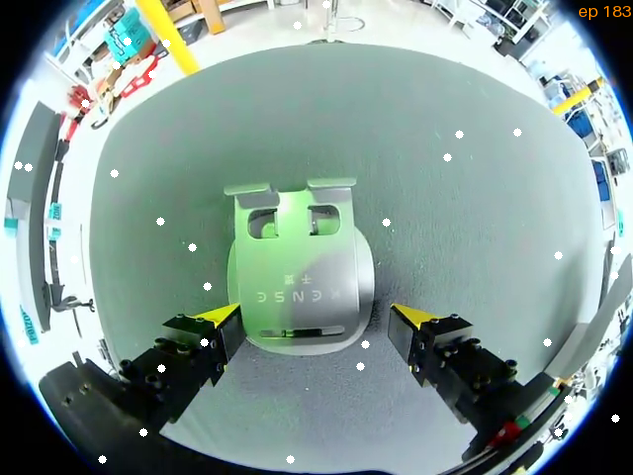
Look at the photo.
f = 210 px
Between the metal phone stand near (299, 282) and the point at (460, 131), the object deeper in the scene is the point at (460, 131).
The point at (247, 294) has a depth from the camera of 4 inches.
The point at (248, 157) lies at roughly 5 inches from the camera.
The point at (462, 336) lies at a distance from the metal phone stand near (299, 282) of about 3 inches.
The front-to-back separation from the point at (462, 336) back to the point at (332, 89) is 3 inches.
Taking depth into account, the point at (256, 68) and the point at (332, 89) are 3 inches apart.
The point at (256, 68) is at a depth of 5 inches.
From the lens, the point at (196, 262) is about 4 inches away.
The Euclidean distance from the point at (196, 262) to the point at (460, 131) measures 8 inches.
